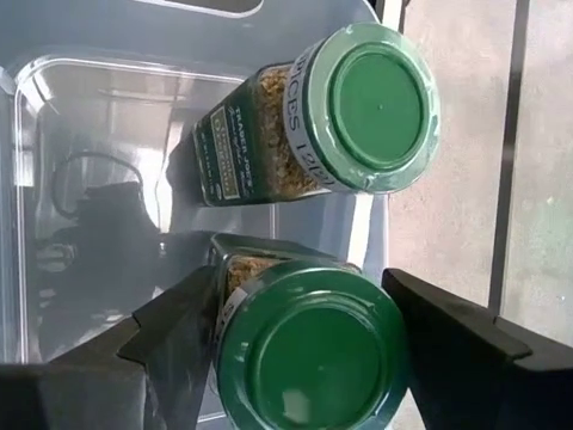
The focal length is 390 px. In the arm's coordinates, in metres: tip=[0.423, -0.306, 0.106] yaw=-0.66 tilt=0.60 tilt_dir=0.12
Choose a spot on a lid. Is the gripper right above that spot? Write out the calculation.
Lid: pixel (312, 363)
Going straight down, the gripper lands at: (302, 286)
Offset right in the picture ≈ -0.014 m (as if seen from straight overhead; perspective puts the point's pixel right of the landing spot)
Offset up in the picture ≈ -0.012 m
Picture right, in the arm's axes = (cos(yaw), sin(yaw)) = (cos(-0.66), sin(-0.66)) = (0.790, -0.613)
Picture up, in the arm's axes = (-sin(yaw), cos(yaw)) = (0.613, 0.790)
Move = offset right × picture right + offset up × picture up = -0.014 × (0.790, -0.613) + (-0.012) × (0.613, 0.790) = (-0.018, -0.001) m
Goal = tip + move = (0.423, -0.306) + (-0.018, -0.001) = (0.405, -0.307) m
Length of the move = √((-0.018)² + (-0.001)²) = 0.018 m
Lined up (within 0.02 m)? 0.018 < 0.02, so yes
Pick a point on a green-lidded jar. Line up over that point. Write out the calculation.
Green-lidded jar: pixel (322, 127)
Going straight down, the gripper lands at: (302, 286)
Offset right in the picture ≈ -0.009 m (as if seen from straight overhead; perspective puts the point's pixel right of the landing spot)
Offset up in the picture ≈ 0.038 m
Picture right, in the arm's axes = (cos(yaw), sin(yaw)) = (cos(-0.66), sin(-0.66)) = (0.790, -0.613)
Picture up, in the arm's axes = (-sin(yaw), cos(yaw)) = (0.613, 0.790)
Move = offset right × picture right + offset up × picture up = -0.009 × (0.790, -0.613) + 0.038 × (0.613, 0.790) = (0.016, 0.036) m
Goal = tip + move = (0.423, -0.306) + (0.016, 0.036) = (0.439, -0.270) m
Length of the move = √(0.016² + 0.036²) = 0.039 m
Already lined up (within 0.02 m)? 0.039 ≥ 0.02, so no
